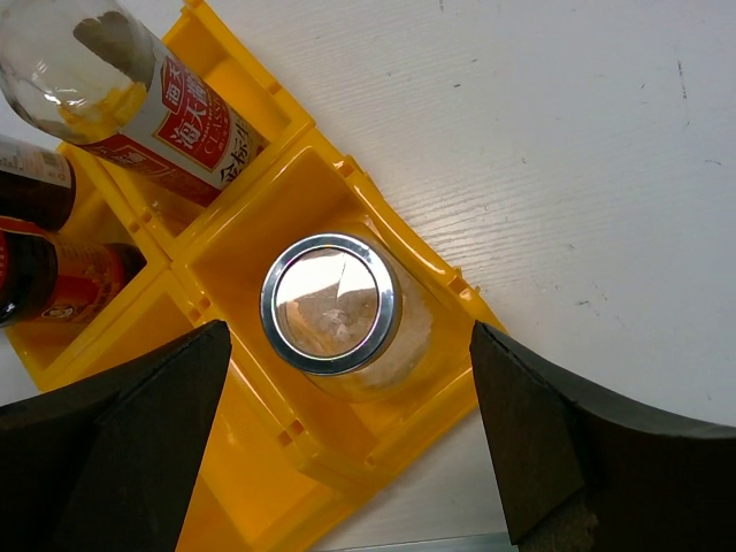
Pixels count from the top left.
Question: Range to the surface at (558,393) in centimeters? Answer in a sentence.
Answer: It's roughly 8.7 cm from the lens.

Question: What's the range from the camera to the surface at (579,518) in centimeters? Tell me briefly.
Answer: 7.5 cm, roughly.

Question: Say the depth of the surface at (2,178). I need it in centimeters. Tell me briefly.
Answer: Close to 27.0 cm.

